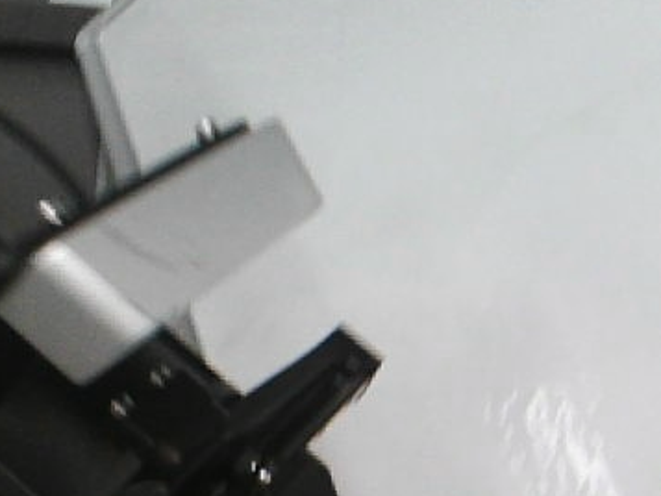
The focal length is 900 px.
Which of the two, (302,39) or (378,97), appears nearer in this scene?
(378,97)

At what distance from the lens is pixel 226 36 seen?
0.67 m

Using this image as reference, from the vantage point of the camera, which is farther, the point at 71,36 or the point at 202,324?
the point at 71,36

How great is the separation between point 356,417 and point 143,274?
249mm

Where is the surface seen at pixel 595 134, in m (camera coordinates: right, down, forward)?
(0.123, -0.053, 0.414)

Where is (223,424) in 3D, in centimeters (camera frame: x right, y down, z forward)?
(-2.6, 4.3, 22.0)

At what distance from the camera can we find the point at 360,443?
39.9 cm

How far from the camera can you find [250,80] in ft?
2.03

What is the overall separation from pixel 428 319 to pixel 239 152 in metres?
0.24

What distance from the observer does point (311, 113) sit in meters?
0.56

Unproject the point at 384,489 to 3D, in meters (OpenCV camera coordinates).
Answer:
(0.022, 0.102, 0.378)

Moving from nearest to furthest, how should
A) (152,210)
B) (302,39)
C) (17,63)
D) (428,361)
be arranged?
(152,210) < (428,361) < (302,39) < (17,63)

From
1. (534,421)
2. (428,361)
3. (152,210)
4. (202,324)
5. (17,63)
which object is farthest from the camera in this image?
(17,63)

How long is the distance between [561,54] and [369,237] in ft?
0.44

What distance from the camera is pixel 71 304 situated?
0.581ft

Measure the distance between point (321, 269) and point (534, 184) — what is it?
0.404 ft

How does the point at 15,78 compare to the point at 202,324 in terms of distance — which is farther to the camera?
the point at 15,78

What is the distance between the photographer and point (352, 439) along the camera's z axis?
1.322ft

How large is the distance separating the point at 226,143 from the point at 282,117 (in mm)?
391

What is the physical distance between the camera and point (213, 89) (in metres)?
0.64

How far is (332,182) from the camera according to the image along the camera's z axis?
20.09 inches

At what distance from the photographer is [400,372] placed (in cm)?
40.8

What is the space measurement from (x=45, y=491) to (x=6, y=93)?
729 millimetres
